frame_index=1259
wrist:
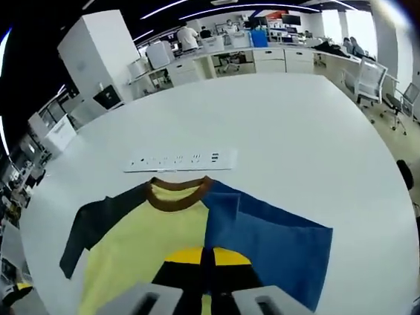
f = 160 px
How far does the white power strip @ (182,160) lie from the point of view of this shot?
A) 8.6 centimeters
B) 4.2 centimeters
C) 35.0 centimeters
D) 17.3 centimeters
C)
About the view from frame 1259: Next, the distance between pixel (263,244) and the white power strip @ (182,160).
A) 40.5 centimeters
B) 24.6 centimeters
B)
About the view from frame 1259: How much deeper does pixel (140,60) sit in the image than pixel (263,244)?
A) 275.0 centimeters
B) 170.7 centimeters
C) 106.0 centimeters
B)
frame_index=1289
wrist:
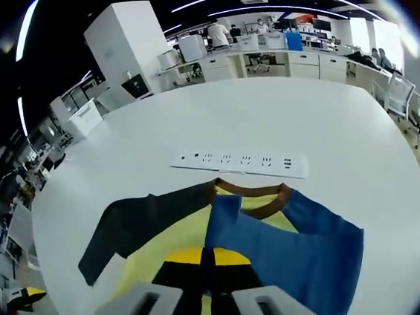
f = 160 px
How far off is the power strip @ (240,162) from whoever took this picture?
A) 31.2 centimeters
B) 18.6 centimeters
A)
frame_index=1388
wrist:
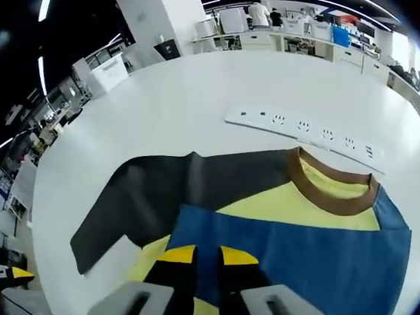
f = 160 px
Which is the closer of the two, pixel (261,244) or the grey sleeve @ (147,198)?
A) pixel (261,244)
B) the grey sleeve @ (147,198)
A)
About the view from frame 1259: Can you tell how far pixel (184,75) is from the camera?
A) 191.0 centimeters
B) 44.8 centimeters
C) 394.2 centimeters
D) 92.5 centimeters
A)
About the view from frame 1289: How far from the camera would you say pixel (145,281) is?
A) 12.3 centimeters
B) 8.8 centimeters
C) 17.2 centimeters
C)
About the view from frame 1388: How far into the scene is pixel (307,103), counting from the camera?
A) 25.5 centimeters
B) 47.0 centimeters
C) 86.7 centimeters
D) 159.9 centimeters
A)
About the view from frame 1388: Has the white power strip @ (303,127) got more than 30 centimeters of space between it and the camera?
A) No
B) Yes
A)
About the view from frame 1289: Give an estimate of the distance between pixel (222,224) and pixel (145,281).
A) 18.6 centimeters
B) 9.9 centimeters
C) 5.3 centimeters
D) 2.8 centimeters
A)
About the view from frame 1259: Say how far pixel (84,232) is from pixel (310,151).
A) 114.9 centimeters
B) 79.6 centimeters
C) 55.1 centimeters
C)
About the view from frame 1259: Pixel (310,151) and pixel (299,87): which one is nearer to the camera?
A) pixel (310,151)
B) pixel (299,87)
A)
